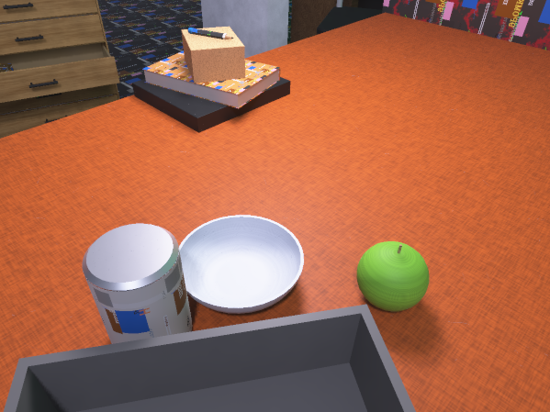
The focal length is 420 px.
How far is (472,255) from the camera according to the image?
49.1cm

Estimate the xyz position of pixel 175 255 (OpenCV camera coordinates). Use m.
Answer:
(-0.079, 0.039, 0.333)

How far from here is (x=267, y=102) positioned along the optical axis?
0.795m

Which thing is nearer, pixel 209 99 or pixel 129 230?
pixel 129 230

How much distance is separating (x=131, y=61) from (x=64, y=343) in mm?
2629

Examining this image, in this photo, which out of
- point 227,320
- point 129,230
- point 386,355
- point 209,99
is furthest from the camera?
point 209,99

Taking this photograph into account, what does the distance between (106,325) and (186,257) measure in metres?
0.119

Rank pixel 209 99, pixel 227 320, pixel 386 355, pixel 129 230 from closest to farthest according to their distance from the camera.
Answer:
pixel 386 355 < pixel 129 230 < pixel 227 320 < pixel 209 99

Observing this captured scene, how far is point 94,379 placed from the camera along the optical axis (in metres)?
0.316

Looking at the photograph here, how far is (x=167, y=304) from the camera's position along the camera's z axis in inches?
13.27

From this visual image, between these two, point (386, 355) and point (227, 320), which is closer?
point (386, 355)

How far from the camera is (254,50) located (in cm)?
145.1

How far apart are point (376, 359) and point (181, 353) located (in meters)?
0.146

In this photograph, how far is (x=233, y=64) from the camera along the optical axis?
73.2 centimetres

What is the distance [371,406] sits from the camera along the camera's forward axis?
0.332 meters

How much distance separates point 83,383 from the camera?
316 millimetres

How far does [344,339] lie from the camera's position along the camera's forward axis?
13.81 inches

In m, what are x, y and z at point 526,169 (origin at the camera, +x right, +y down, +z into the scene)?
(0.381, -0.056, 0.637)

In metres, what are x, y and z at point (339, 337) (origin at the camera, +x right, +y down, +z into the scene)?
(0.053, 0.109, 0.347)

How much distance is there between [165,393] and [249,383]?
7.0 cm

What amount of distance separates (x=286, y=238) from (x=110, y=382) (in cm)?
22.4

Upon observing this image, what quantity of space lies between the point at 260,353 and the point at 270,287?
0.108 m
